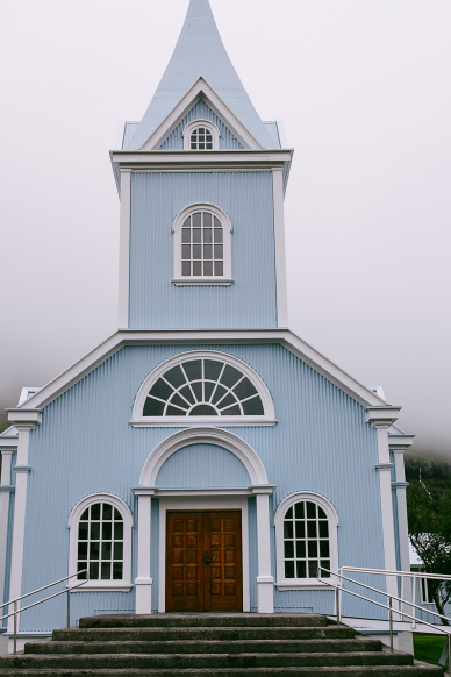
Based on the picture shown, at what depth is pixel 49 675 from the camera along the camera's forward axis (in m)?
12.2

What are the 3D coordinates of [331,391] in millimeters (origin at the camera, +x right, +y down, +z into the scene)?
(2399, 1192, 17616)

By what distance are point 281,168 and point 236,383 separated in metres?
5.63

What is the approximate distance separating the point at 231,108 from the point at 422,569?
86.7ft

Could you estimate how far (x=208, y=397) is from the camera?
1757 cm

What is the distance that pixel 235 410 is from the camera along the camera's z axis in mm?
17517

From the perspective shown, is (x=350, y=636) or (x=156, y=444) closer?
(x=350, y=636)

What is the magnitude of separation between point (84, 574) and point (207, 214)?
8.91 m

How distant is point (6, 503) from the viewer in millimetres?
19025

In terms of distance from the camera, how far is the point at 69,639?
1379 centimetres

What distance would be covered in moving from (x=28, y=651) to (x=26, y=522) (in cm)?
358

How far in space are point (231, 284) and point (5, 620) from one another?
30.6 feet

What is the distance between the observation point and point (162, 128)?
19395 millimetres

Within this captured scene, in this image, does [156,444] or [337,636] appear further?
[156,444]

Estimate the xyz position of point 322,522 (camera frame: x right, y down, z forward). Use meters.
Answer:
(2.09, 3.98, 16.87)

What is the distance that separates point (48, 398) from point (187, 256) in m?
4.84

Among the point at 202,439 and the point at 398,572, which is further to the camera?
the point at 202,439

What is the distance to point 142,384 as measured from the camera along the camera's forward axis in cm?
1747

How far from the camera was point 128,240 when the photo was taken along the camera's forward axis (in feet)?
62.1

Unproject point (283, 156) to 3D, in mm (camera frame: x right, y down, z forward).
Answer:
(1430, -4534, 19330)

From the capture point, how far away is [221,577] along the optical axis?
16.8 meters
